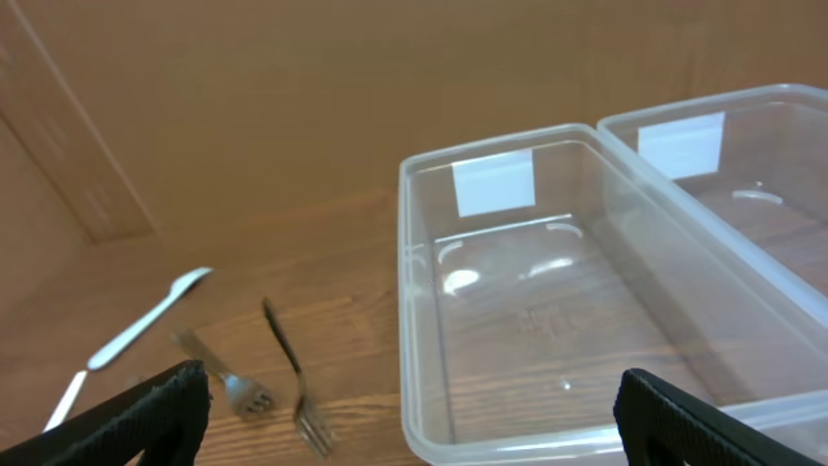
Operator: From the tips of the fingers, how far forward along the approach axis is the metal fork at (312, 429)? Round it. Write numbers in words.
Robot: thirteen centimetres
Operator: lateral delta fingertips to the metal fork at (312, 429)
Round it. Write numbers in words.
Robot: seven centimetres to the left
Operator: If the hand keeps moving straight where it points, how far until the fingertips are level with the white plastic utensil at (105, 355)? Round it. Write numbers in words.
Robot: twenty-four centimetres
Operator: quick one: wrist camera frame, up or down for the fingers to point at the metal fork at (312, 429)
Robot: down
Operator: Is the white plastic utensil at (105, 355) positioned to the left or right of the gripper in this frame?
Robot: left
